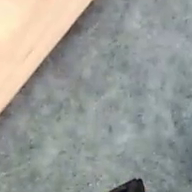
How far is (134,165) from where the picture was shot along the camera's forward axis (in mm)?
158

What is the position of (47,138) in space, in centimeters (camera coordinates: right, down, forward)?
(-1.6, 1.4, 15.3)

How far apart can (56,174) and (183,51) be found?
6.0 cm

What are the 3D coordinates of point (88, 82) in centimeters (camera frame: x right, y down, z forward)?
(-0.2, -0.4, 14.9)

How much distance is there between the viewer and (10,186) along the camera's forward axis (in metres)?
0.156

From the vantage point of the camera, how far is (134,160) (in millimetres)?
158

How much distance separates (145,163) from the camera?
15.9 centimetres

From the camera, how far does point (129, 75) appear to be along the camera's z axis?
150 mm

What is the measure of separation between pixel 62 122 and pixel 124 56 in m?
0.030

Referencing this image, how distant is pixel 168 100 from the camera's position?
0.503ft

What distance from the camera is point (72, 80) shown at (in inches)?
5.86

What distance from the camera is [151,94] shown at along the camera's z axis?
15.2cm

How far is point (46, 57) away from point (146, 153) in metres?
0.047

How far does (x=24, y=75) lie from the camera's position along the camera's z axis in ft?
0.453

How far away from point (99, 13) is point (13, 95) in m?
0.036

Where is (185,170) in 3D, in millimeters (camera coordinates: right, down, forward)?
(32, 27, 161)

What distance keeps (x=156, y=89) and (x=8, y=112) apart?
0.048 meters

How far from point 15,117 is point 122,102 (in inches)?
1.35
